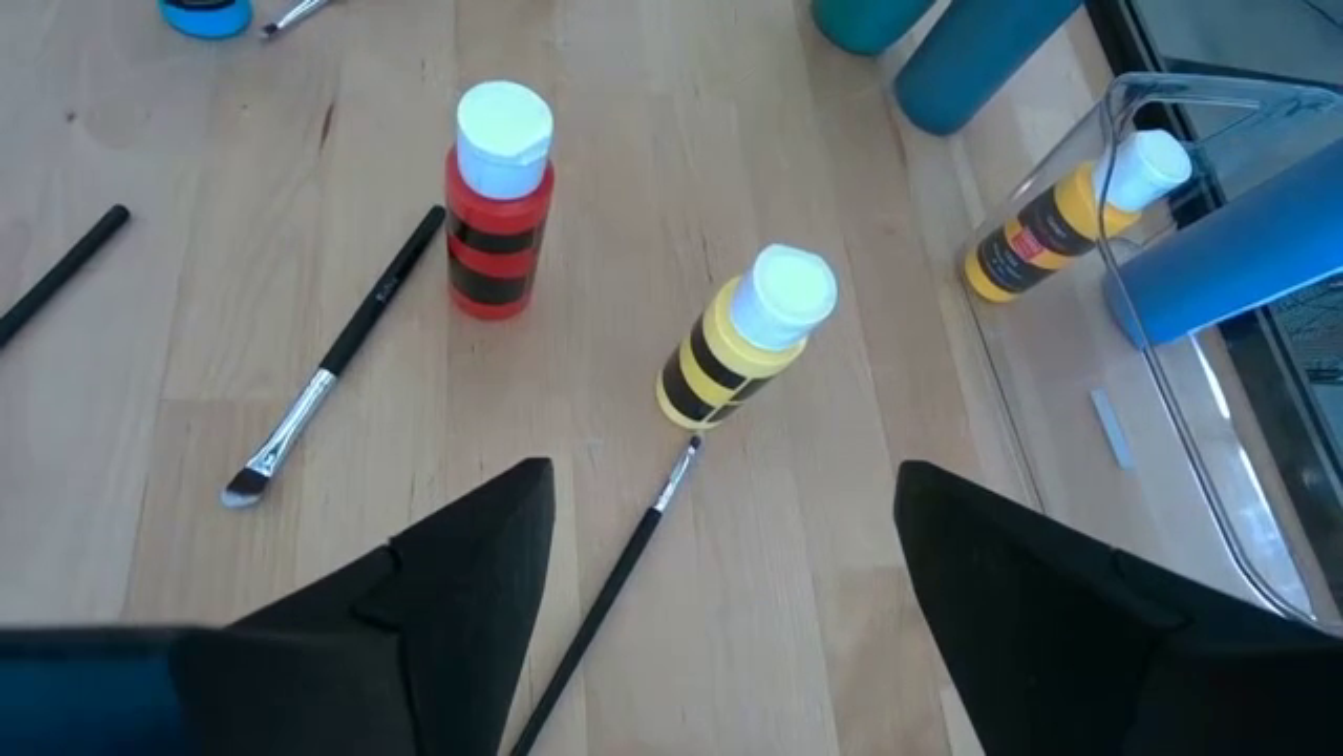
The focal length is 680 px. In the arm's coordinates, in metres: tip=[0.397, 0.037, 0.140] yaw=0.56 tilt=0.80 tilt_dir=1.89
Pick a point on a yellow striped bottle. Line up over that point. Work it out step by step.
Yellow striped bottle: pixel (771, 305)
Where the gripper would land: (592, 588)
Error right in the image ≈ 0.035 m
Error up in the image ≈ 0.070 m
Image right, in the arm's axes = (cos(yaw), sin(yaw)) = (cos(0.56), sin(0.56)) = (0.847, 0.531)
Image up, in the arm's axes = (-sin(yaw), cos(yaw)) = (-0.531, 0.847)
Move = error right · image right + error up · image up = 0.035 · (0.847, 0.531) + 0.070 · (-0.531, 0.847) = (-0.008, 0.078) m
Target = tip + move = (0.397, 0.037) + (-0.008, 0.078) = (0.389, 0.115) m
Length of the move = √((-0.008)² + 0.078²) = 0.078 m
Lined up before moving (within 0.02 m)? 0.078 ≥ 0.02, so no
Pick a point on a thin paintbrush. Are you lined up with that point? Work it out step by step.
Thin paintbrush: pixel (114, 219)
Where the gripper would land: (592, 588)
Error right in the image ≈ -0.182 m
Error up in the image ≈ 0.121 m
Image right, in the arm's axes = (cos(yaw), sin(yaw)) = (cos(0.56), sin(0.56)) = (0.847, 0.531)
Image up, in the arm's axes = (-sin(yaw), cos(yaw)) = (-0.531, 0.847)
Move = error right · image right + error up · image up = -0.182 · (0.847, 0.531) + 0.121 · (-0.531, 0.847) = (-0.218, 0.006) m
Target = tip + move = (0.397, 0.037) + (-0.218, 0.006) = (0.179, 0.043) m
Length of the move = √((-0.218)² + 0.006²) = 0.218 m
Lined up (within 0.02 m)? 0.218 ≥ 0.02, so no
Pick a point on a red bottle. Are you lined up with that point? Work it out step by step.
Red bottle: pixel (500, 171)
Where the gripper would land: (592, 588)
Error right in the image ≈ -0.046 m
Error up in the image ≈ 0.104 m
Image right, in the arm's axes = (cos(yaw), sin(yaw)) = (cos(0.56), sin(0.56)) = (0.847, 0.531)
Image up, in the arm's axes = (-sin(yaw), cos(yaw)) = (-0.531, 0.847)
Move = error right · image right + error up · image up = -0.046 · (0.847, 0.531) + 0.104 · (-0.531, 0.847) = (-0.094, 0.064) m
Target = tip + move = (0.397, 0.037) + (-0.094, 0.064) = (0.303, 0.101) m
Length of the move = √((-0.094)² + 0.064²) = 0.114 m
Lined up (within 0.02 m)? 0.114 ≥ 0.02, so no
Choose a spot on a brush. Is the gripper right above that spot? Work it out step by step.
Brush: pixel (244, 490)
Where the gripper would land: (592, 588)
Error right in the image ≈ -0.118 m
Error up in the image ≈ 0.027 m
Image right, in the arm's axes = (cos(yaw), sin(yaw)) = (cos(0.56), sin(0.56)) = (0.847, 0.531)
Image up, in the arm's axes = (-sin(yaw), cos(yaw)) = (-0.531, 0.847)
Move = error right · image right + error up · image up = -0.118 · (0.847, 0.531) + 0.027 · (-0.531, 0.847) = (-0.114, -0.040) m
Target = tip + move = (0.397, 0.037) + (-0.114, -0.040) = (0.283, -0.003) m
Length of the move = √((-0.114)² + (-0.040)²) = 0.121 m
Lined up (within 0.02 m)? 0.121 ≥ 0.02, so no
